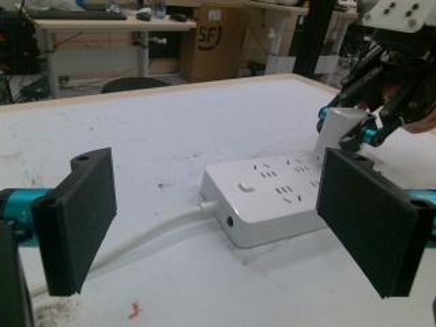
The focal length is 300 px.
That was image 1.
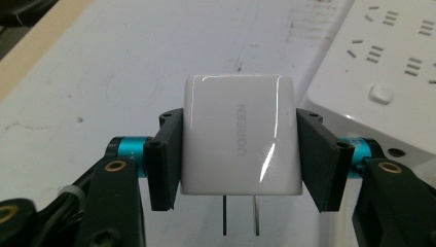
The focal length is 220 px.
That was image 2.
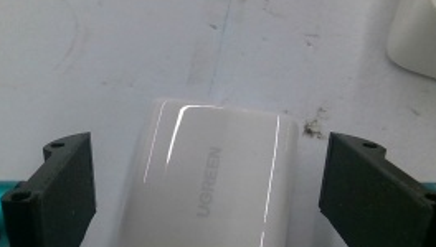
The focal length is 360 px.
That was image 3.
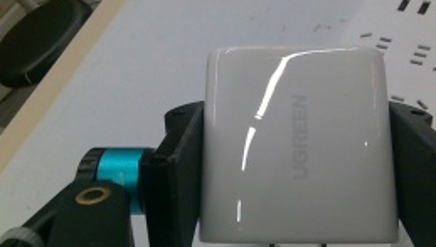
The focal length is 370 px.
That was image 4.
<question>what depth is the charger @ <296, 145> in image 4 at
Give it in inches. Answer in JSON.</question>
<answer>{"result_in": 3.6}</answer>
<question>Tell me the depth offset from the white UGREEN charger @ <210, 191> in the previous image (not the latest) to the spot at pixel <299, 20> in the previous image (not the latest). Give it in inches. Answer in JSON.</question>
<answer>{"result_in": 2.2}</answer>
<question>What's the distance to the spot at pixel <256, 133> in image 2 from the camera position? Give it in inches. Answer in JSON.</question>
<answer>{"result_in": 3.6}</answer>
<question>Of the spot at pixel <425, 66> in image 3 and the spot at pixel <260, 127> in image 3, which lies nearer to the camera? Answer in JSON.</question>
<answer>{"result": "spot at pixel <260, 127> in image 3"}</answer>
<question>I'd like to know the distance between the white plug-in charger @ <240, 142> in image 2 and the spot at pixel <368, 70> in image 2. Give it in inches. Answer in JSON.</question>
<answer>{"result_in": 4.9}</answer>
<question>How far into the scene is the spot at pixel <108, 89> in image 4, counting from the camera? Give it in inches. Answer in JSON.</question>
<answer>{"result_in": 15.0}</answer>
